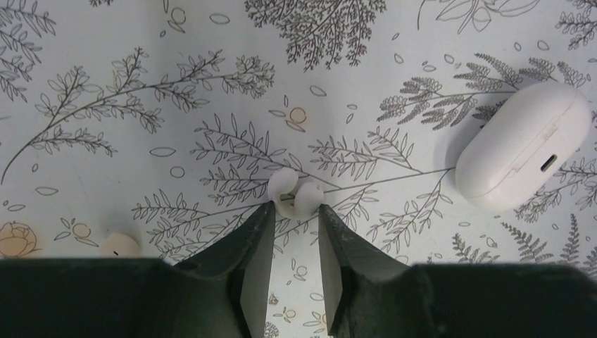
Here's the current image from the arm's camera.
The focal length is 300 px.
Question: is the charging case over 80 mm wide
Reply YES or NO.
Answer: NO

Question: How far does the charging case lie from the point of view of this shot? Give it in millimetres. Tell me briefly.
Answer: Approximately 131 mm.

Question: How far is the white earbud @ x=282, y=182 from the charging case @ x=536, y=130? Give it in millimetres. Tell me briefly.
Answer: Estimated: 116 mm.

